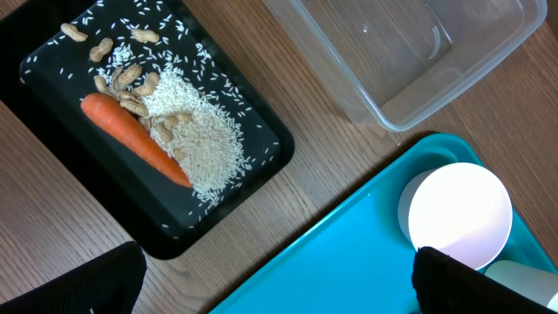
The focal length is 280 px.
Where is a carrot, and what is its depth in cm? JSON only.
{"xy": [109, 116], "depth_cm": 27.9}
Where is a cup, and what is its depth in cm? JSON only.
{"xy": [454, 208], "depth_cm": 33.2}
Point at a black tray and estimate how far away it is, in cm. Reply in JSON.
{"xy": [148, 203], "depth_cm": 31.1}
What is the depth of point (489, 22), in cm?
28.4
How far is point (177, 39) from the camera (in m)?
0.306
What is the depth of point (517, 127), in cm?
35.5
